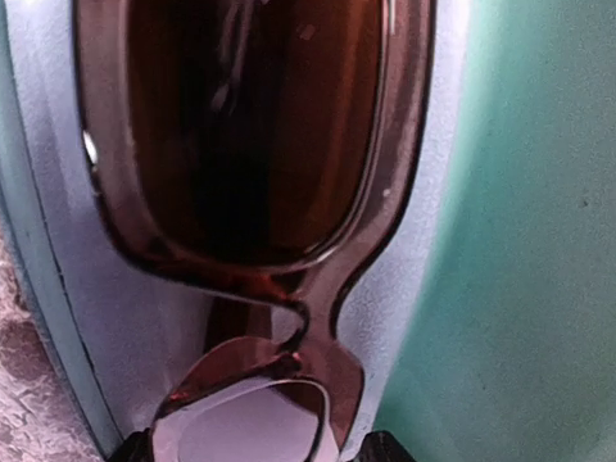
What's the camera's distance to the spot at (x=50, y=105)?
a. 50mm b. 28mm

a.

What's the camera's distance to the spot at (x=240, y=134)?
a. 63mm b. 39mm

a.

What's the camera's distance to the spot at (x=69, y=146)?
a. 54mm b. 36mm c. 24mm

a.

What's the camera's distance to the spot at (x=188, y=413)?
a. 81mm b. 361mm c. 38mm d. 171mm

a.

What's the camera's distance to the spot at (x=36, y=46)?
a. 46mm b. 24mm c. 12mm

a.

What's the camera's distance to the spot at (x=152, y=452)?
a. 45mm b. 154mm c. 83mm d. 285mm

c.

